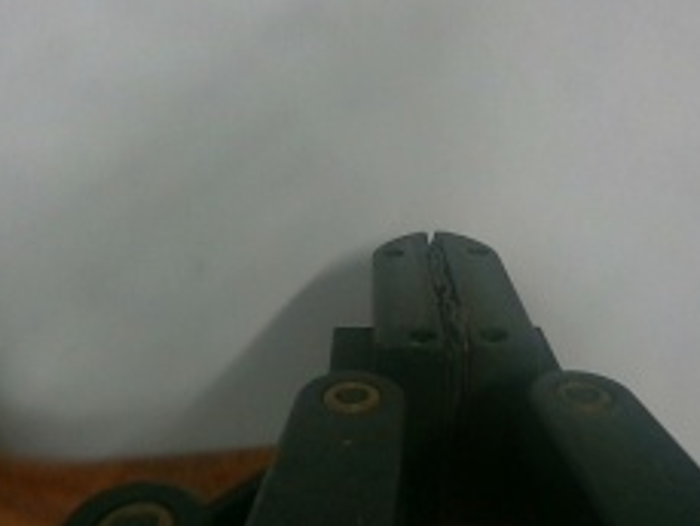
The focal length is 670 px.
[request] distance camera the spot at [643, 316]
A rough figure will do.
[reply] 113 mm.
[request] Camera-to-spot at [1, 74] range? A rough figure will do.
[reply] 120 mm.
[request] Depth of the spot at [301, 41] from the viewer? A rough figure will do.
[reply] 123 mm.
